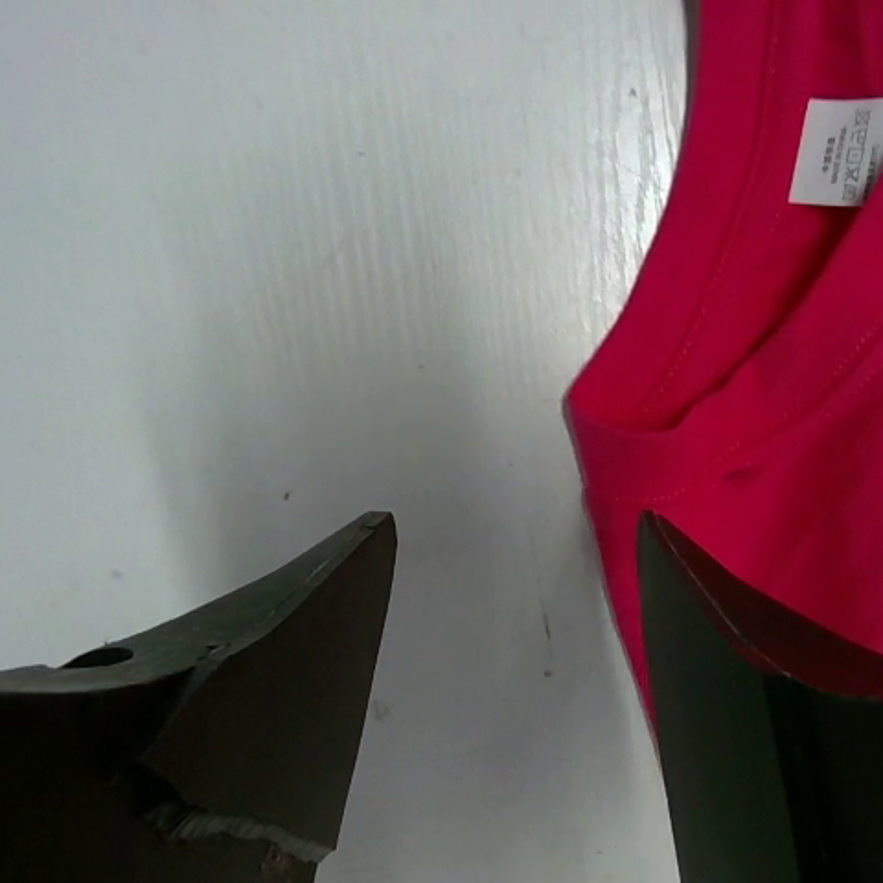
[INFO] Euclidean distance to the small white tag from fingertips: 4.9 inches.
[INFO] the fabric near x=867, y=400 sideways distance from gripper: 3.2 inches to the right.
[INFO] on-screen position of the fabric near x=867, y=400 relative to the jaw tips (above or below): Above.
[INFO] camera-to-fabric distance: 6.6 inches.
